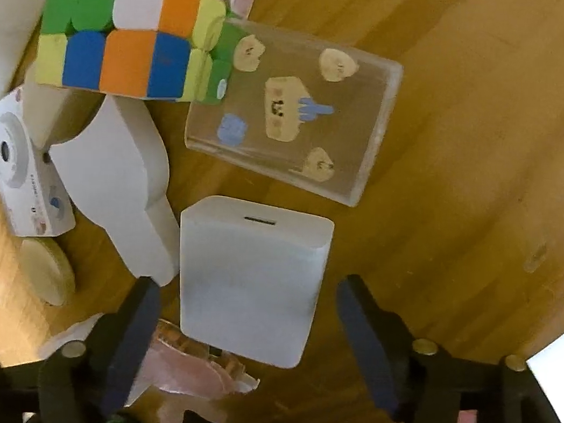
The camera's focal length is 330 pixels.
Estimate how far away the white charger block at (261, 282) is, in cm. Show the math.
Actual span ~ 4.9 cm
Opposite edges: (181, 263), (318, 296)
Apparent span = sqrt((318 - 181)**2 + (296 - 263)**2) = 141 px
Distance = focal length * actual span / apparent span = 330 * 4.9 / 141 = 11.5 cm
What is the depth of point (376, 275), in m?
0.126
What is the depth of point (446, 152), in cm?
10.6
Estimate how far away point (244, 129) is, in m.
0.108
